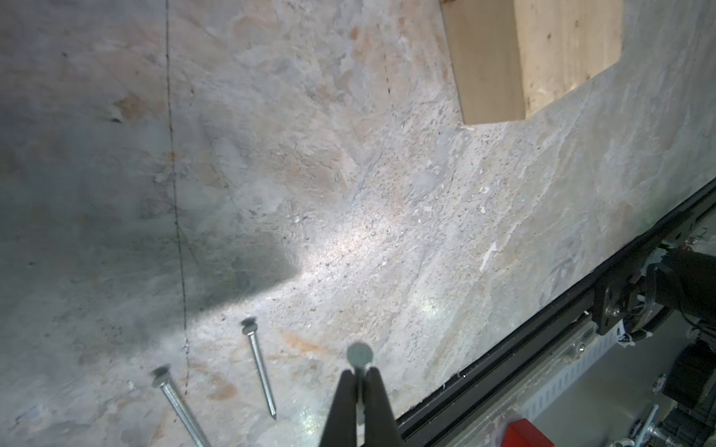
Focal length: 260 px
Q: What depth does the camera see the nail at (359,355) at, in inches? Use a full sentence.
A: The camera is separated from the nail at (359,355) by 3.5 inches.
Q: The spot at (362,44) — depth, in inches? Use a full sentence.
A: The distance between the camera and the spot at (362,44) comes out to 4.8 inches.
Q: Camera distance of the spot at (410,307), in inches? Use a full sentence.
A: The camera is separated from the spot at (410,307) by 6.8 inches.
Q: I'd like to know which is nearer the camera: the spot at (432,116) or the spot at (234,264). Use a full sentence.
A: In the depth comparison of the spot at (432,116) and the spot at (234,264), the closer one is the spot at (234,264).
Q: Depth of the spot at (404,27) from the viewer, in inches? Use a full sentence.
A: The camera is separated from the spot at (404,27) by 5.1 inches.
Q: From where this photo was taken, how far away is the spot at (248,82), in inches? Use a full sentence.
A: The depth of the spot at (248,82) is 4.2 inches.
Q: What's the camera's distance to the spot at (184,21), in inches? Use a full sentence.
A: The spot at (184,21) is at a depth of 3.7 inches.
